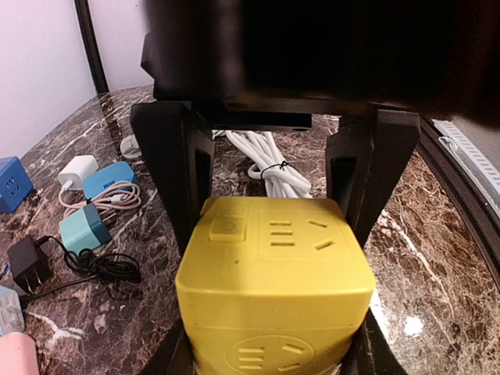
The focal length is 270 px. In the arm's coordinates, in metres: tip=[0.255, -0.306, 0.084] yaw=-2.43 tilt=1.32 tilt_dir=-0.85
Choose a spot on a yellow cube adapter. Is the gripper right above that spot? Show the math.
Yellow cube adapter: at (275, 280)
Where the gripper would land: (250, 330)
Offset right in the picture: about 0.010 m
Offset up in the picture: about 0.001 m
Picture right, in the arm's axes = (cos(yaw), sin(yaw)) = (cos(-2.43), sin(-2.43)) = (-0.757, -0.653)
Picture up, in the arm's axes = (-sin(yaw), cos(yaw)) = (0.653, -0.757)
Move = offset right * picture right + offset up * picture up = 0.010 * (-0.757, -0.653) + 0.001 * (0.653, -0.757) = (-0.007, -0.007) m
Target = tip + move = (0.255, -0.306) + (-0.007, -0.007) = (0.248, -0.313) m
Length of the move = sqrt((-0.007)^2 + (-0.007)^2) = 0.010 m
Lined up (within 0.02 m)? 0.010 < 0.02, so yes
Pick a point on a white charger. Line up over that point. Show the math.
White charger: at (82, 166)
Where the gripper would land: (250, 330)
Offset right in the picture: about -0.214 m
Offset up in the picture: about 0.217 m
Picture right, in the arm's axes = (cos(yaw), sin(yaw)) = (cos(-2.43), sin(-2.43)) = (-0.757, -0.653)
Picture up, in the arm's axes = (-sin(yaw), cos(yaw)) = (0.653, -0.757)
Move = offset right * picture right + offset up * picture up = -0.214 * (-0.757, -0.653) + 0.217 * (0.653, -0.757) = (0.304, -0.025) m
Target = tip + move = (0.255, -0.306) + (0.304, -0.025) = (0.559, -0.331) m
Length of the move = sqrt(0.304^2 + (-0.025)^2) = 0.305 m
Lined up already (within 0.02 m)? 0.305 >= 0.02, so no
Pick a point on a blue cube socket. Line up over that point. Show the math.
Blue cube socket: at (16, 185)
Where the gripper would land: (250, 330)
Offset right in the picture: about -0.330 m
Offset up in the picture: about 0.190 m
Picture right, in the arm's axes = (cos(yaw), sin(yaw)) = (cos(-2.43), sin(-2.43)) = (-0.757, -0.653)
Picture up, in the arm's axes = (-sin(yaw), cos(yaw)) = (0.653, -0.757)
Move = offset right * picture right + offset up * picture up = -0.330 * (-0.757, -0.653) + 0.190 * (0.653, -0.757) = (0.374, 0.072) m
Target = tip + move = (0.255, -0.306) + (0.374, 0.072) = (0.629, -0.234) m
Length of the move = sqrt(0.374^2 + 0.072^2) = 0.381 m
Lined up already (within 0.02 m)? 0.381 >= 0.02, so no
